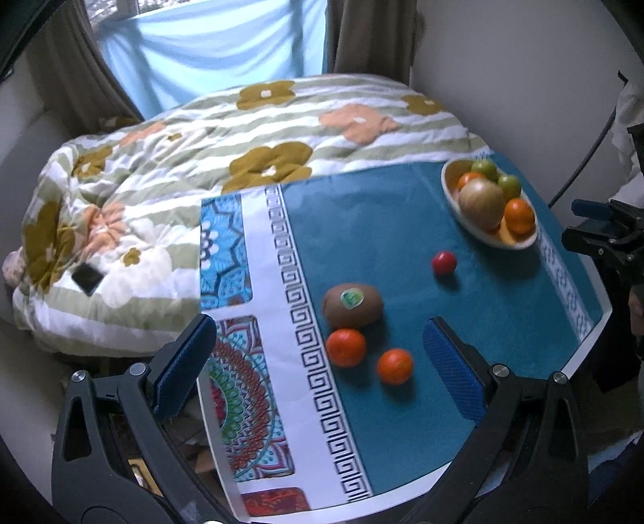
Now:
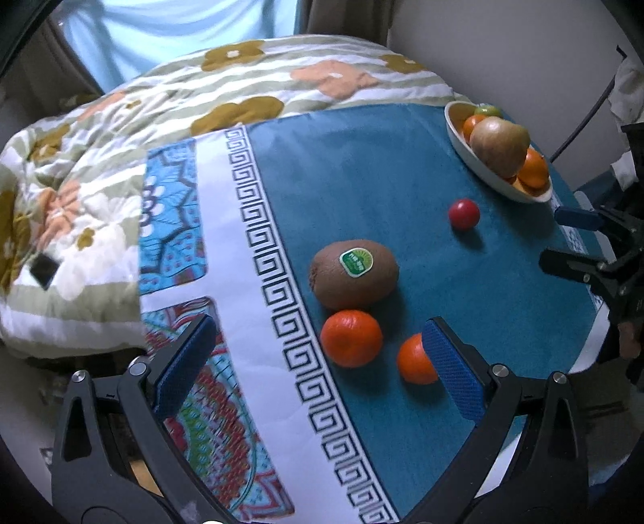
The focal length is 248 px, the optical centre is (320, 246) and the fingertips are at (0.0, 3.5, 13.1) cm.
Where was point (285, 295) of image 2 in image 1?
[305, 317]
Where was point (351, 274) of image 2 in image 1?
[347, 307]
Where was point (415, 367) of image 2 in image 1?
[390, 371]
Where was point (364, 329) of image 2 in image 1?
[355, 342]
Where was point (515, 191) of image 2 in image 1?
[495, 240]
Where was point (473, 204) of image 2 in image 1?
[453, 255]
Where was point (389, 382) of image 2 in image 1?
[371, 380]
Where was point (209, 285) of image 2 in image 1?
[253, 307]
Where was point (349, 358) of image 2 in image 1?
[344, 360]
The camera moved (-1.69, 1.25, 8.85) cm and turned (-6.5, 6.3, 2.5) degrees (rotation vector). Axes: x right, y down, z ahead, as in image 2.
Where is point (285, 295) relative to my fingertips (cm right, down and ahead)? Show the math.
Match in image 1: (305, 317)
Lens distortion: small
Without the rotation = (305, 317) rotated by (6.5, -6.3, -2.5) degrees = (281, 289)
Shift in y = 289 - 295 = -6 px, too small to triangulate
Depth ~ 17.9 cm
Right of the camera = (x - centre x) * depth / focal length = (285 - 320) * 17.9 / 248 = -2.5 cm
Down from the camera = (y - centre y) * depth / focal length = (295 - 246) * 17.9 / 248 = 3.5 cm
Offset = (right, down, depth) - fingertips = (-2.5, 3.5, 17.9) - (0.0, 3.5, 13.1) = (-2.5, 0.0, 4.8) cm
Would the fingertips close on that exact spot? no
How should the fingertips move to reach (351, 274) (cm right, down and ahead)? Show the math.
Match in image 1: (347, 307)
Lens distortion: small
Without the rotation = (347, 307) rotated by (6.5, -6.3, -2.5) degrees = (321, 277)
Shift in x = 321 - 351 = -30 px
Pixels from centre = 321 - 320 = 1 px
Depth = (focal length * move right - pixels from centre * move ahead) / shift = (248 * (-1.69) - 1 * 8.85) / (-30) = (-419.12 - 8.85) / (-30) = -427.97 / (-30) = 14.3 cm
Right of the camera = (x - centre x) * depth / focal length = (351 - 320) * 14.3 / 248 = 1.8 cm
Down from the camera = (y - centre y) * depth / focal length = (274 - 246) * 14.3 / 248 = 1.6 cm
Offset = (right, down, depth) - fingertips = (1.8, 1.6, 14.3) - (0.0, 3.5, 13.1) = (1.8, -1.9, 1.2) cm
Would the fingertips close on that exact spot? no
